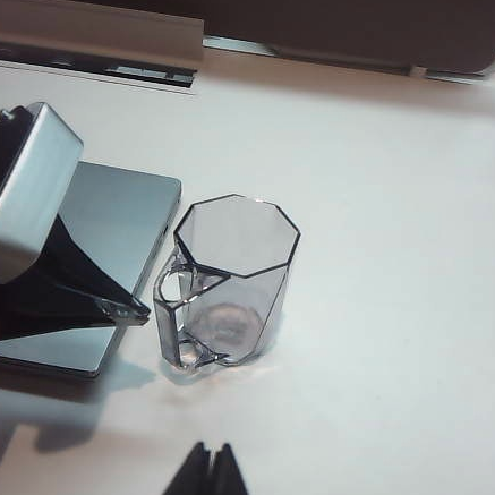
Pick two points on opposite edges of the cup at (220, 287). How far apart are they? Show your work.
Real size ~ 12.5 cm
Edge pixels: (200, 366), (243, 198)
Size in the image = sqrt((243 - 200)**2 + (366 - 198)**2) = 173 px
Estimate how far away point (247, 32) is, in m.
0.751
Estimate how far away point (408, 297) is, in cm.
44.7
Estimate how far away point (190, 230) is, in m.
0.345
